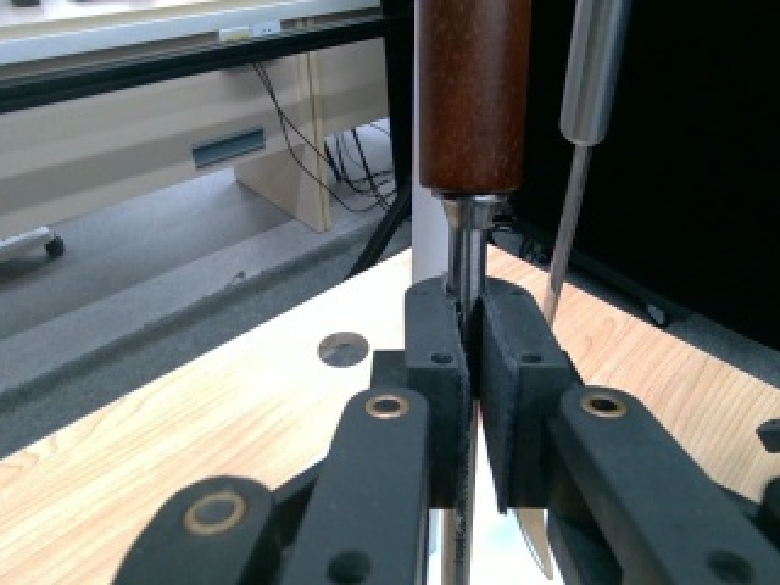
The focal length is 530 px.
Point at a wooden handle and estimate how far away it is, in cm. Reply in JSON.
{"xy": [476, 30], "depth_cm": 8.5}
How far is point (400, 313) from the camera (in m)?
0.555
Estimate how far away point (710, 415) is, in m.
0.448
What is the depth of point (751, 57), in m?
0.945
